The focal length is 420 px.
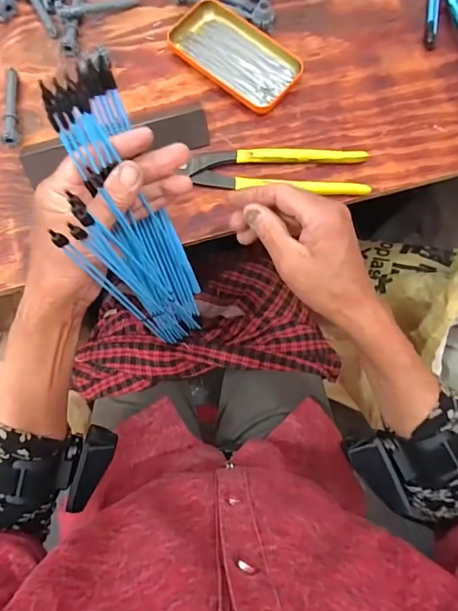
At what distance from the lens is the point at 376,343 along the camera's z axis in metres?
0.33

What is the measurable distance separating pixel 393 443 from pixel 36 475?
0.953ft

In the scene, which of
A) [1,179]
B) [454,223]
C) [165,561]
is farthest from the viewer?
[454,223]

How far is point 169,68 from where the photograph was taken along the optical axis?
45.7cm

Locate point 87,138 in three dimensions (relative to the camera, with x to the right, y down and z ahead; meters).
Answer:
(-0.095, -0.111, 0.269)

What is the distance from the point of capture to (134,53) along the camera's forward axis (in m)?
0.46

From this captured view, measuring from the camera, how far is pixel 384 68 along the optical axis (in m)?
0.46

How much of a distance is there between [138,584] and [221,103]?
428 millimetres

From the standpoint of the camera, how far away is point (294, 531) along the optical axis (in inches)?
12.00

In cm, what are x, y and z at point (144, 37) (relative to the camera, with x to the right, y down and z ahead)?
(-9.9, -31.4, 46.6)

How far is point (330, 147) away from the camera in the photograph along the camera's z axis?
44.7cm

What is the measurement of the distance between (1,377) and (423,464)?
0.34m

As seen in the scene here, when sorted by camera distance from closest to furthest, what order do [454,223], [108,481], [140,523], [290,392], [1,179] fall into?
1. [140,523]
2. [1,179]
3. [108,481]
4. [290,392]
5. [454,223]

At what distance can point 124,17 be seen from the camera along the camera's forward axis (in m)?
0.47

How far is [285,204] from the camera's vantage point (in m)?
0.33

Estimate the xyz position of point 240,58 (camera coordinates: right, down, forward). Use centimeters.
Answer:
(1.3, -28.1, 45.9)

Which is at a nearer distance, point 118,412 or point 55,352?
point 55,352

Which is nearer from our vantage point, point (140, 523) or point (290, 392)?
point (140, 523)

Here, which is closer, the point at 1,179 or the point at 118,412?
the point at 1,179

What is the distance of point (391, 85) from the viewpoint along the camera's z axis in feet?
1.51

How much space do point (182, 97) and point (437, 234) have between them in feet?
2.91

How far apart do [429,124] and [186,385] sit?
462 millimetres

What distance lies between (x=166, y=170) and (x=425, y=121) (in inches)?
12.38
